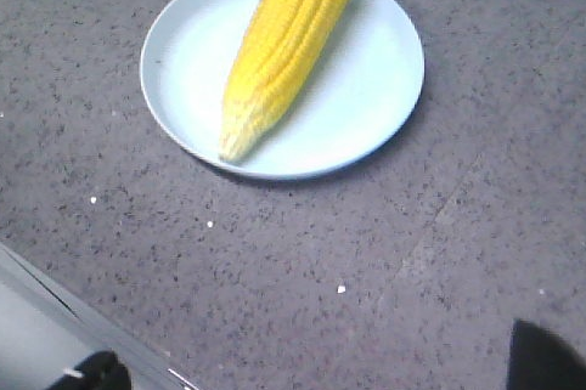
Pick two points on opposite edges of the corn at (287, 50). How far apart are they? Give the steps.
Real size ~ 4.6 cm
Edges: (246, 31), (314, 63)
Size in the image = sqrt((314 - 246)**2 + (63 - 31)**2) = 75 px
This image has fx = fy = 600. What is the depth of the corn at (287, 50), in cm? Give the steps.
Depth = focal length * real size / size in the image = 600 * 4.6 / 75 = 36.8 cm
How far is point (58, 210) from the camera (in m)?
0.359
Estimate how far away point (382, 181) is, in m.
0.371
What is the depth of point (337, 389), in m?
0.312
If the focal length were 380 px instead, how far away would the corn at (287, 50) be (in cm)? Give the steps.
Depth = focal length * real size / size in the image = 380 * 4.6 / 75 = 23.3 cm
